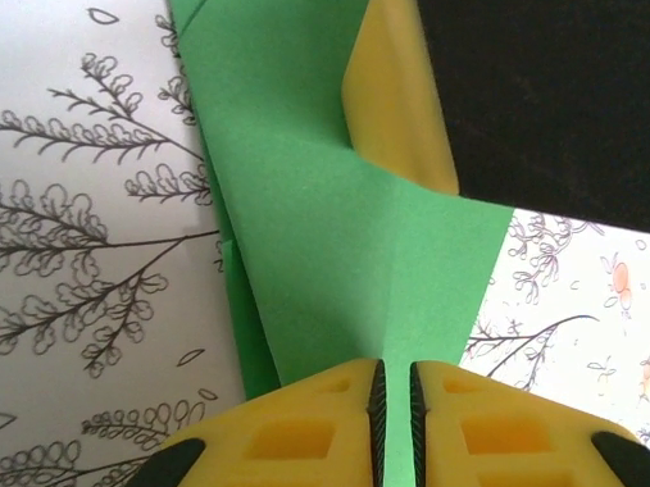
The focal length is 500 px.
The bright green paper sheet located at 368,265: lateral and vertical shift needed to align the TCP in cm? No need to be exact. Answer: The gripper is lined up with the bright green paper sheet located at 368,265 once it moves 1 centimeter to the left and 1 centimeter up.
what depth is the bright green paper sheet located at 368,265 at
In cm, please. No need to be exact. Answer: Seen from the camera, the bright green paper sheet located at 368,265 lies at a depth of 11 centimeters.
